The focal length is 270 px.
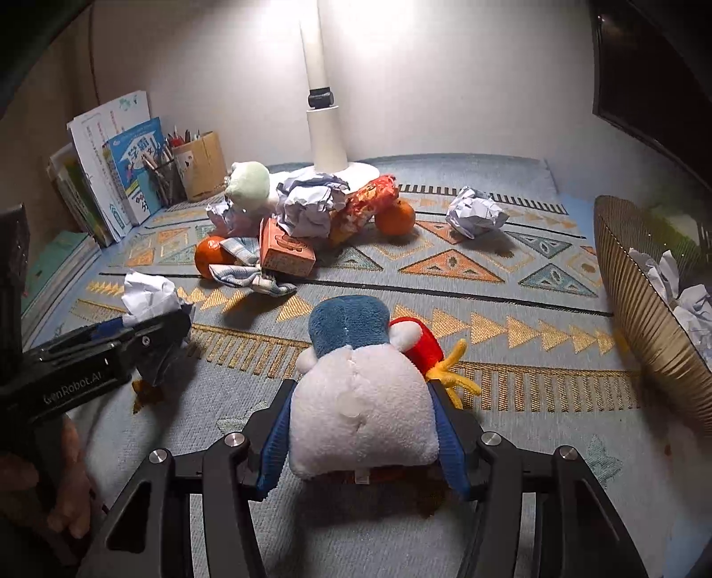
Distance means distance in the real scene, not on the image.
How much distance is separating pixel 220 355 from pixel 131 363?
74mm

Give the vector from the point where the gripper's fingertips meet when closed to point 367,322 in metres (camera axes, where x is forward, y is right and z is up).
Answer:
(-0.018, 0.002, 0.034)

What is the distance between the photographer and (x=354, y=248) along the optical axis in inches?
9.59

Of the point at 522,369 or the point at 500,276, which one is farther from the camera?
the point at 500,276

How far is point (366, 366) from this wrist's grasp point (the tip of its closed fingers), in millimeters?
37

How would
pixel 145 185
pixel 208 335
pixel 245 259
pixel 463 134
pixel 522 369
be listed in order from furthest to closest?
pixel 145 185
pixel 463 134
pixel 245 259
pixel 208 335
pixel 522 369

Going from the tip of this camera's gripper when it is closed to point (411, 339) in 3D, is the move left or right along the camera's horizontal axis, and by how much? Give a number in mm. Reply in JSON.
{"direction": "right", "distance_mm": 21}

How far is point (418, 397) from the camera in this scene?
0.094m

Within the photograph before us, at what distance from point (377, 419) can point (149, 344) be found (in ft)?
0.424

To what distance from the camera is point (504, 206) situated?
0.292 m

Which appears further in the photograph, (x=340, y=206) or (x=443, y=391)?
(x=340, y=206)

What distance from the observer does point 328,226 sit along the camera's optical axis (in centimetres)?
22.0

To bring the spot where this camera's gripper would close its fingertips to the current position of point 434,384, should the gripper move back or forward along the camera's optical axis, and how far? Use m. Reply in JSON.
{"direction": "back", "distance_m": 0.024}

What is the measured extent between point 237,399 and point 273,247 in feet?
0.363

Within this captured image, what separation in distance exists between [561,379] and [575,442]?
4.3cm

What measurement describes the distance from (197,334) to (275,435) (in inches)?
5.87

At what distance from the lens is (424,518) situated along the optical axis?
3.86 inches

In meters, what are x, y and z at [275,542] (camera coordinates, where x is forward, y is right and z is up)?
(0.093, -0.040, -0.108)

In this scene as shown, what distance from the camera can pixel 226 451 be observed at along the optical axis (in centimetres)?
6.8

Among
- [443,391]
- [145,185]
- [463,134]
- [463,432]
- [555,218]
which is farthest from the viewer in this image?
[145,185]

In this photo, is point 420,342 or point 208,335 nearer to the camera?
point 420,342

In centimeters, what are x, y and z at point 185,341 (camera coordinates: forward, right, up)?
(16.6, -12.4, -1.9)

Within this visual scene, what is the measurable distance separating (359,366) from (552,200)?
39.5 centimetres

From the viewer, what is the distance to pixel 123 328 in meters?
0.112

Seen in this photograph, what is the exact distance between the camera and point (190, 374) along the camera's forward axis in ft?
0.536

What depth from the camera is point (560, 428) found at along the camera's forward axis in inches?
4.50

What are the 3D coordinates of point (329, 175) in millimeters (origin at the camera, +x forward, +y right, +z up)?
(210, -25, 118)
